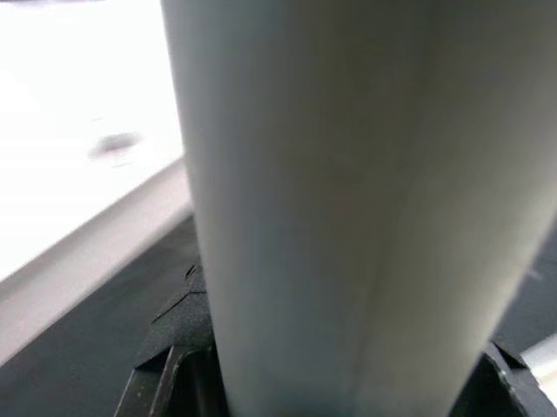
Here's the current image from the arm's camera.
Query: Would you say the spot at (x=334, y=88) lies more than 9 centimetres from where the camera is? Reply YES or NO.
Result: NO
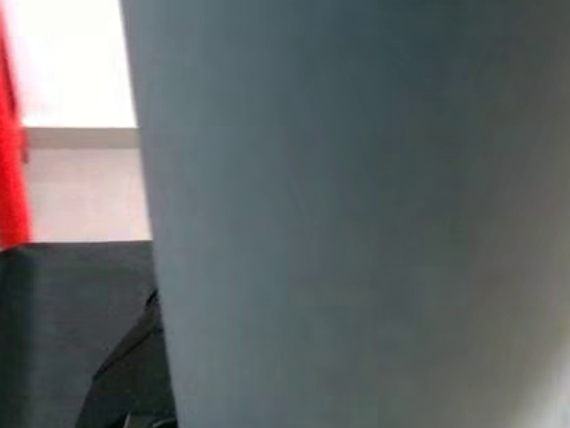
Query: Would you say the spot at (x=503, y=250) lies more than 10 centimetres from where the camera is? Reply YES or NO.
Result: NO
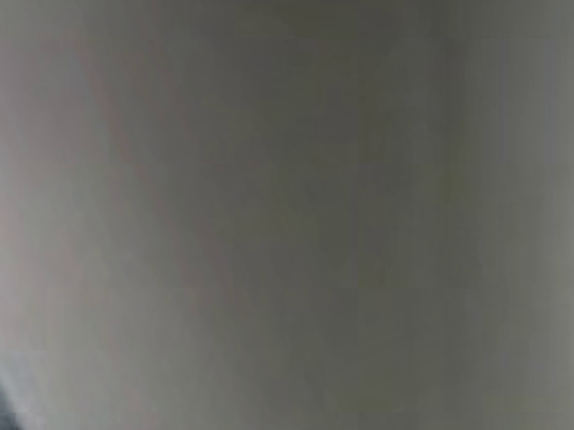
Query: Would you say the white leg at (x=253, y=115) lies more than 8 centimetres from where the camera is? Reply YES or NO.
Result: NO
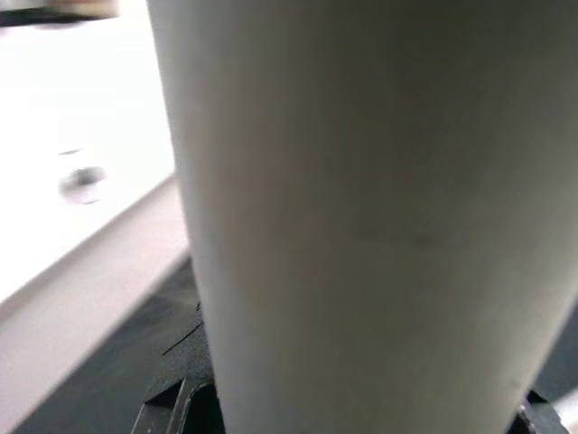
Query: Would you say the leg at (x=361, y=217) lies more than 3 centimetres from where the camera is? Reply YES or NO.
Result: YES
